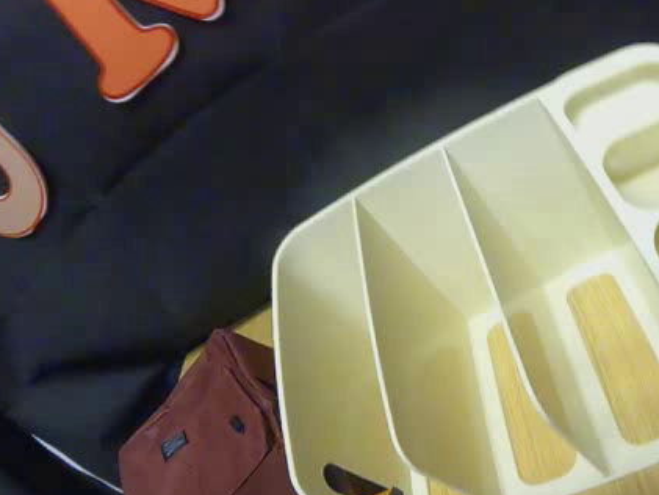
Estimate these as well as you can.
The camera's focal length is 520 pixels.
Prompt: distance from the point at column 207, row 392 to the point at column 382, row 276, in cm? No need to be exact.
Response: 27

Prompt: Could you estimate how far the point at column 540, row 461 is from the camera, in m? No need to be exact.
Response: 0.29

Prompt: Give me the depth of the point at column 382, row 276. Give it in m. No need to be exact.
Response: 0.37

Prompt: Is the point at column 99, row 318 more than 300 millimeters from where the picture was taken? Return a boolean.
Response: True

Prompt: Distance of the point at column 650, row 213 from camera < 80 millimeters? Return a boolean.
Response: False

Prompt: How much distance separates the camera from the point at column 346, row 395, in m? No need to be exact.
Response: 0.39

